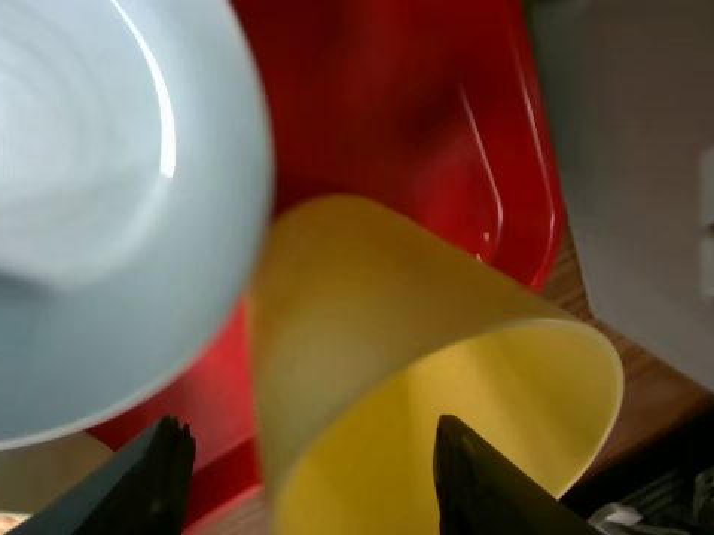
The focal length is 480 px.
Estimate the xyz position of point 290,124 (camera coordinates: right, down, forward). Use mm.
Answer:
(-19, -40, 134)

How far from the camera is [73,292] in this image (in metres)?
0.129

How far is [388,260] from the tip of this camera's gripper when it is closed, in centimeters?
3.9

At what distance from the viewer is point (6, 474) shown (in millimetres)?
117

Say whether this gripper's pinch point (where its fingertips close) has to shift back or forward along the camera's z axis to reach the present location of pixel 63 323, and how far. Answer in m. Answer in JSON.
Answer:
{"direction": "forward", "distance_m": 0.029}

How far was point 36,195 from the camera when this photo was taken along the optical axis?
0.117 m

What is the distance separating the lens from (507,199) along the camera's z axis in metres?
0.170

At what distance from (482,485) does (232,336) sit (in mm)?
113

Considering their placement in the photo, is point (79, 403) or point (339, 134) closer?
point (79, 403)

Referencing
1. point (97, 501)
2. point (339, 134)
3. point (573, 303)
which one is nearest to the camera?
point (97, 501)

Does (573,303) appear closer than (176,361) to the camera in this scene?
No

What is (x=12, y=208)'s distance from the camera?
0.381 feet

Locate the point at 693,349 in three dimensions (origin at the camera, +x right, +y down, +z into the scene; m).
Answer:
(0.120, 0.030, 0.183)

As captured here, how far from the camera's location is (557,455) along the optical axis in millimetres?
114

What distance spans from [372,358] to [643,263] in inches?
5.32

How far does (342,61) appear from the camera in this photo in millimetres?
130

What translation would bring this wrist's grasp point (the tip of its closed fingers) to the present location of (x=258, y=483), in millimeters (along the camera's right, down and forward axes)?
(-29, 50, 88)

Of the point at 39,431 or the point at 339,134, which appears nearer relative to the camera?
the point at 39,431

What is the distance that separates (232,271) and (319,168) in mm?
59

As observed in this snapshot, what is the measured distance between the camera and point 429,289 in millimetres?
88

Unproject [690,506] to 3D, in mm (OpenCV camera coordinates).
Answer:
(224, 161, 343)

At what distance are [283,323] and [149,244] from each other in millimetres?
55

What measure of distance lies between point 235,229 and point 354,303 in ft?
0.092

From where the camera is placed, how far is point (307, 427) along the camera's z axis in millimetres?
76

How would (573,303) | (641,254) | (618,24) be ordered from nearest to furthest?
1. (618,24)
2. (641,254)
3. (573,303)

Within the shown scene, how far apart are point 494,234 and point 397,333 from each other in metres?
0.113

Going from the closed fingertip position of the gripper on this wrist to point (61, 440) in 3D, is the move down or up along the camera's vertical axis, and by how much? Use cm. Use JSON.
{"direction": "down", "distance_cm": 2.1}
